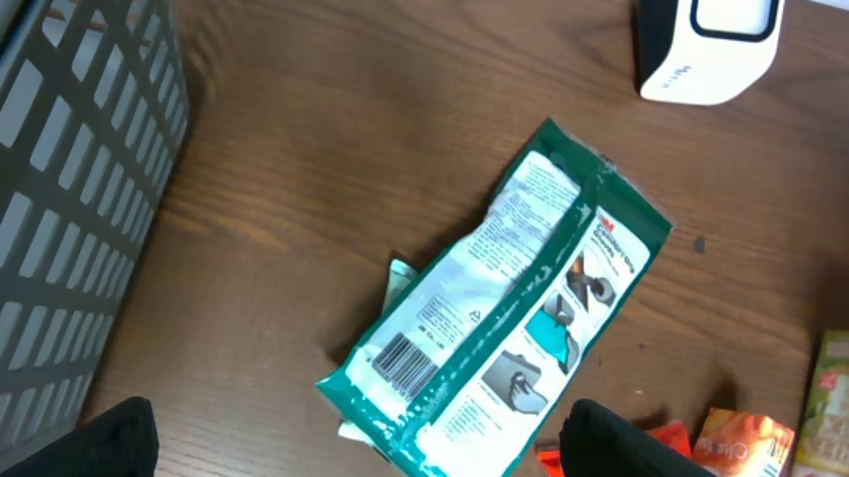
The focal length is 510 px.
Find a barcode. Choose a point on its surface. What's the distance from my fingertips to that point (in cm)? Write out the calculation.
Where the fingertips would meet: at (350, 427), depth ≈ 9.5 cm
Barcode: at (402, 363), depth ≈ 33.8 cm
Ahead = object depth - fingertip depth = 33.8 - 9.5 = 24.3 cm
Right of the fingertips ≈ 3.2 cm
Down from the fingertips ≈ 4.3 cm
Total distance = √(ahead² + right² + down²) = √(24.3² + 3.2² + 4.3²) = 24.9 cm
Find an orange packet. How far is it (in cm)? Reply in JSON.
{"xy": [744, 443], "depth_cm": 35.0}
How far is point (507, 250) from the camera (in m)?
0.369
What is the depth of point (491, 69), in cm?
44.1
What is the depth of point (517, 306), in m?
0.357
